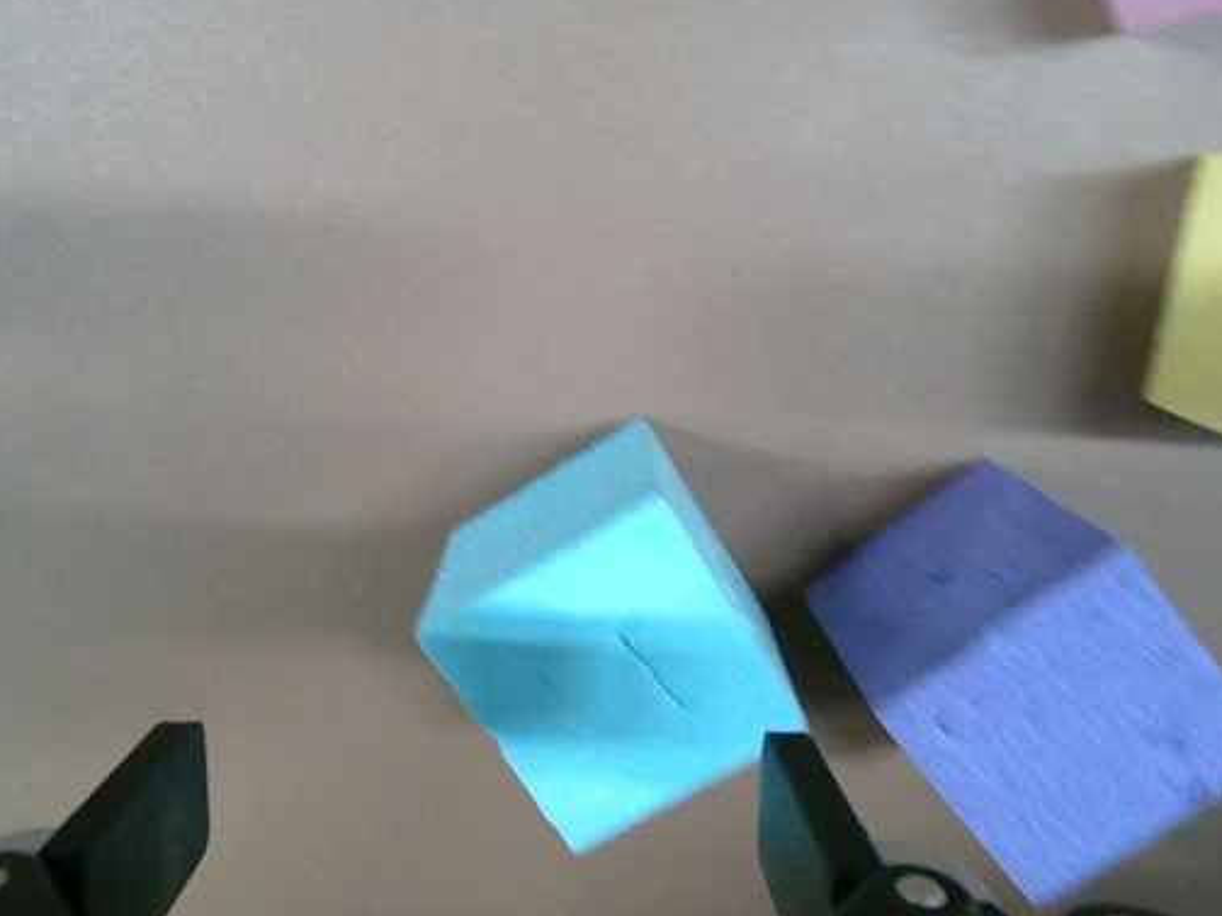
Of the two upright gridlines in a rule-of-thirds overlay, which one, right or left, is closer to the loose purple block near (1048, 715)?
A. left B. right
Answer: B.
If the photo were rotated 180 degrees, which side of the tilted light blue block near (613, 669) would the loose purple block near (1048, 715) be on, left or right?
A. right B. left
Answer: B.
